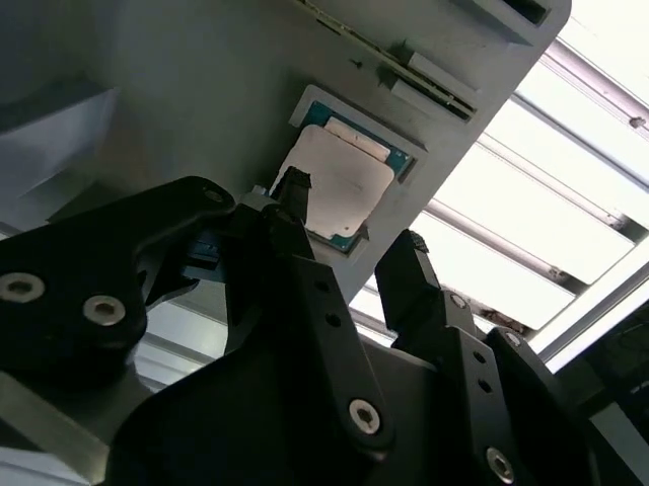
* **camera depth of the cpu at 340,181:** 16.8 cm
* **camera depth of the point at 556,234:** 20.5 cm
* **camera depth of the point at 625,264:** 21.3 cm
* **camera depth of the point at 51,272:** 6.7 cm
